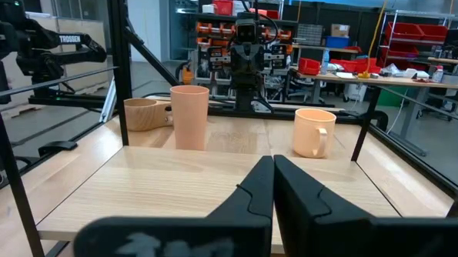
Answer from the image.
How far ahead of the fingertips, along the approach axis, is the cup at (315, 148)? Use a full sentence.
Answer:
For the fingertips to be even with the cup at (315, 148), the arm must advance 359 mm.
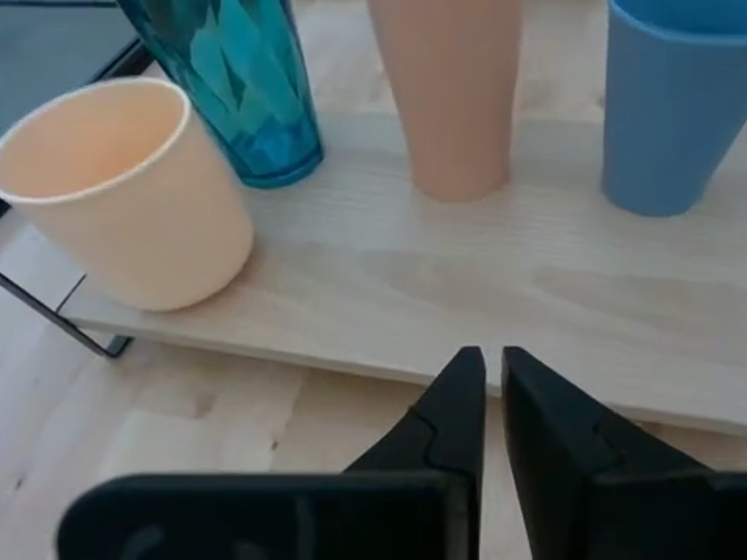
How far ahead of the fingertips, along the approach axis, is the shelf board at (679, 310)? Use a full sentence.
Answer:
For the fingertips to be even with the shelf board at (679, 310), the arm must advance 133 mm.
